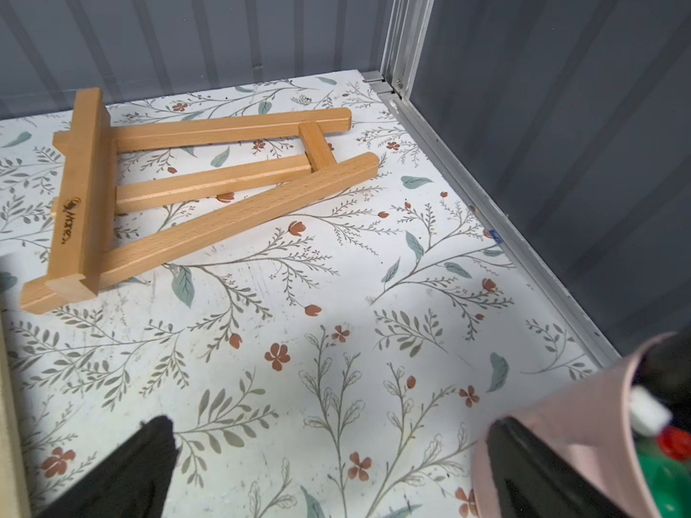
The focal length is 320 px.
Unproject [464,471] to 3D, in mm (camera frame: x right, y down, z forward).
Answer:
(69, 116, 194)

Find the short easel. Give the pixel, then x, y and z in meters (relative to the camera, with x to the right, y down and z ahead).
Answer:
[200,184], at (-0.128, -0.062, 0.280)

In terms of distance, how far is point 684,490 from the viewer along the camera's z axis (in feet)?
0.323

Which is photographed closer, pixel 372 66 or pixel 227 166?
pixel 227 166

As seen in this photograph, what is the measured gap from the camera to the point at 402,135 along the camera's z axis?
1.218 ft

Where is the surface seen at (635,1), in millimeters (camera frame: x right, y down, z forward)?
(197, -163, 220)

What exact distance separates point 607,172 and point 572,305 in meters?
0.103

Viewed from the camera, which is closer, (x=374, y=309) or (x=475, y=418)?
(x=475, y=418)

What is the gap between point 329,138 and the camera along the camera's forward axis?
1.165 feet

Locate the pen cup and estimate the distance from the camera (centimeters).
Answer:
[588,443], 11.5 centimeters

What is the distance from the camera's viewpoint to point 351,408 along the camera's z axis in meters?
0.206

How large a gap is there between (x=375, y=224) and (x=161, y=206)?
189mm

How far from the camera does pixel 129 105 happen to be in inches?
13.77

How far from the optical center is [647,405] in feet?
0.358

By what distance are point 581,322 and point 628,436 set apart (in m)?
0.190

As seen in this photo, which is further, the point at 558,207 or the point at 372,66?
the point at 372,66

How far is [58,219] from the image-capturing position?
20.5 centimetres

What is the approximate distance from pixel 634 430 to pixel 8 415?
0.285 meters

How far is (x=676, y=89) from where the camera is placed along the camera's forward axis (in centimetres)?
21.3
